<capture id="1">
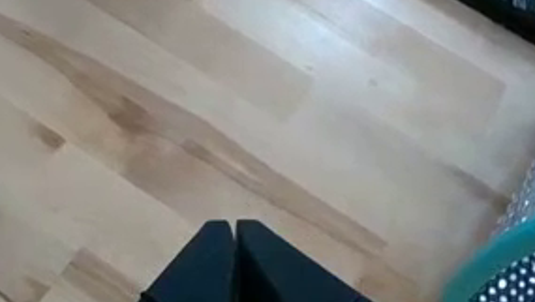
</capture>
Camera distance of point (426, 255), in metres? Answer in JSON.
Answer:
{"value_m": 0.358}
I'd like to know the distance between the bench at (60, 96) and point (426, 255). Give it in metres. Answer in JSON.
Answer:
{"value_m": 0.226}
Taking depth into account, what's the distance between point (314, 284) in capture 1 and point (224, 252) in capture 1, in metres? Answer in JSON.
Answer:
{"value_m": 0.016}
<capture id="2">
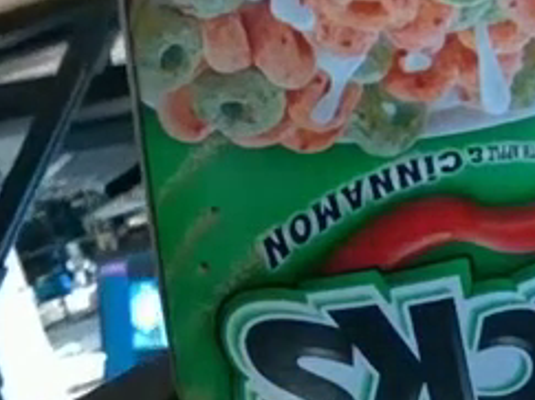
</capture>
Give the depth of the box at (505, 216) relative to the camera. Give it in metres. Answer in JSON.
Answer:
{"value_m": 0.067}
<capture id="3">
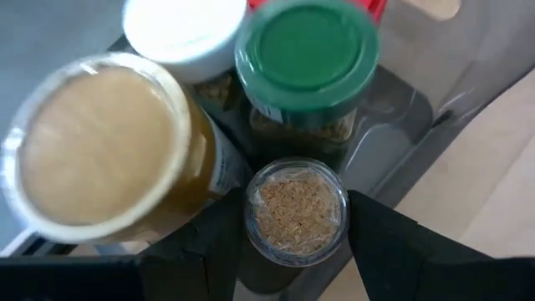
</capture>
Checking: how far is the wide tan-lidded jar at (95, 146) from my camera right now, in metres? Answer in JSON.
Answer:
{"value_m": 0.081}
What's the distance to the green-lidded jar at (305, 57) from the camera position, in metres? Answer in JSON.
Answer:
{"value_m": 0.082}
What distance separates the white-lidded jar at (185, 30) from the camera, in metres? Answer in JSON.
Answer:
{"value_m": 0.089}
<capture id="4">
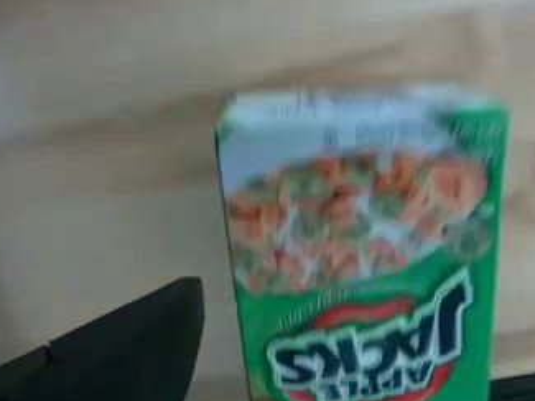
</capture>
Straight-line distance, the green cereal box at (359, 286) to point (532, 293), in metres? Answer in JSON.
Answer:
{"value_m": 0.092}
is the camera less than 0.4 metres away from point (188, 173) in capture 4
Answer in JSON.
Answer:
{"value": true}
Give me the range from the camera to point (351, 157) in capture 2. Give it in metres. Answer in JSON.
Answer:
{"value_m": 0.069}
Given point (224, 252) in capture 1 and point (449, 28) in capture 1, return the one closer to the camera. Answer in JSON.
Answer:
{"value": "point (224, 252) in capture 1"}
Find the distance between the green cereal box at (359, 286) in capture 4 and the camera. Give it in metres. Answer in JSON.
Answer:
{"value_m": 0.148}
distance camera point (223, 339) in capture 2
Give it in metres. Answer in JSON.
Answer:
{"value_m": 0.076}
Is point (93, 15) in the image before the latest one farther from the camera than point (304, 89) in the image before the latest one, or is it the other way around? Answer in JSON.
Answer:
{"value": "point (93, 15) in the image before the latest one"}
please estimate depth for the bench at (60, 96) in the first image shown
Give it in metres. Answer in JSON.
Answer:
{"value_m": 0.337}
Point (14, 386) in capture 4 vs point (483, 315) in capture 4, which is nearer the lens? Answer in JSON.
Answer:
{"value": "point (14, 386) in capture 4"}
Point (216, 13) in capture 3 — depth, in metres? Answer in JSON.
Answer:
{"value_m": 0.090}
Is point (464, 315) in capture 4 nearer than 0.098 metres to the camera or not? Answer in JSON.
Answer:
{"value": false}
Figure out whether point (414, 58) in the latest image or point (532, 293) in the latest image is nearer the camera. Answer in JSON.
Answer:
{"value": "point (414, 58) in the latest image"}
